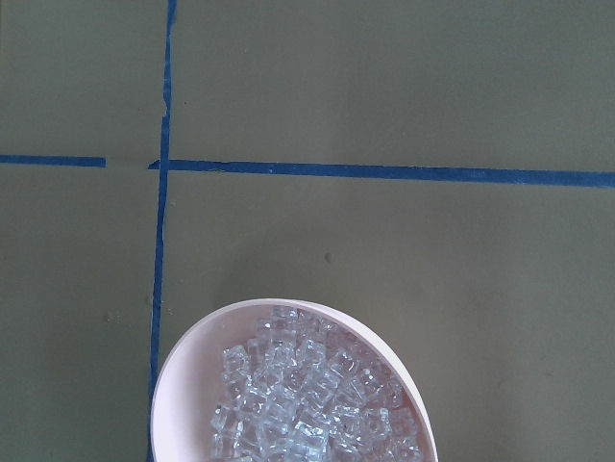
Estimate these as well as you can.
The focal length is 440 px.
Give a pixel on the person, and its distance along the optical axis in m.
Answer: I can't see the person here.
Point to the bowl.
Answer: (184, 370)
